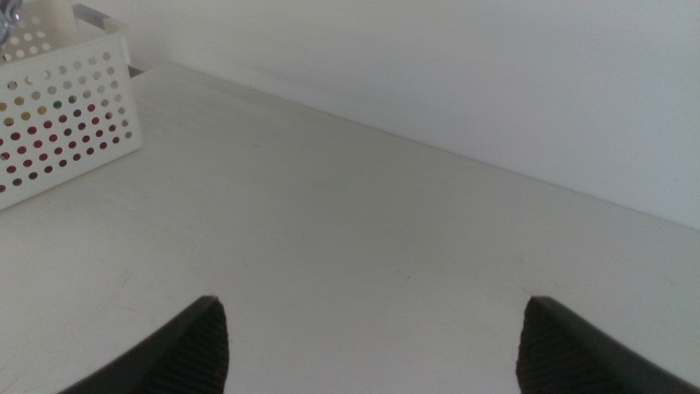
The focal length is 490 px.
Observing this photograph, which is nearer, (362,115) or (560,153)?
(560,153)

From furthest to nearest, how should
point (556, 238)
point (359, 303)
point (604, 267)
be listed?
point (556, 238) > point (604, 267) > point (359, 303)

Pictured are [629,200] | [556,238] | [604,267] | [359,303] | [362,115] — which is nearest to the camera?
[359,303]

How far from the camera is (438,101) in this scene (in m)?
0.595

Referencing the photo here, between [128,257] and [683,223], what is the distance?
550 millimetres

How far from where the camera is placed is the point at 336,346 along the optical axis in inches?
15.39

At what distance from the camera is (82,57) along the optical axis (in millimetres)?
498

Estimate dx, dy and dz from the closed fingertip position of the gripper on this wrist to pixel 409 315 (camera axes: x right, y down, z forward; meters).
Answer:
(0.043, 0.068, 0.296)

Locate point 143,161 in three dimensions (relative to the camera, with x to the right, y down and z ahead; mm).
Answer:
(-247, -42, 596)

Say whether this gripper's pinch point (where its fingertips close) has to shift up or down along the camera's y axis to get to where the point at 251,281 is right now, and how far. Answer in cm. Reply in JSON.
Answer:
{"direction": "down", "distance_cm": 4.5}

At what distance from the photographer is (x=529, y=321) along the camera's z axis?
0.113 m

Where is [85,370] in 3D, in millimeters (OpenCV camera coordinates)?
(-196, 129, 369)

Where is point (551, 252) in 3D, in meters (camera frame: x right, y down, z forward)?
(0.193, 0.053, 0.475)

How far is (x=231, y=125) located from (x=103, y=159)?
165 millimetres

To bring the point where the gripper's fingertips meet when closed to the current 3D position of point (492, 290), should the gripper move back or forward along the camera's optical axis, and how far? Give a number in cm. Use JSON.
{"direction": "forward", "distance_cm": 31.7}

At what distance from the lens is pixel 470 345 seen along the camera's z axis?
1.283ft

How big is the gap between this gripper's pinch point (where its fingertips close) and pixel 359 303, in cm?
31.3

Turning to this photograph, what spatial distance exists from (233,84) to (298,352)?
506 mm

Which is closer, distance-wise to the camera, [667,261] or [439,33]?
[667,261]

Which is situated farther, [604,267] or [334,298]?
[604,267]

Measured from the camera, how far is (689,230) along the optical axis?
0.498 meters

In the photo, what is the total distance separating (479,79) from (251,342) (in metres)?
0.367

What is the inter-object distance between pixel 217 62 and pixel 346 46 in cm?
25.6

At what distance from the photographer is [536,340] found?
109 mm

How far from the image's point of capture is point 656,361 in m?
0.376

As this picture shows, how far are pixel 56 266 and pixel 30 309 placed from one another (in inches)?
1.99

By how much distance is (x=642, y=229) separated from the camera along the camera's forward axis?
500 millimetres
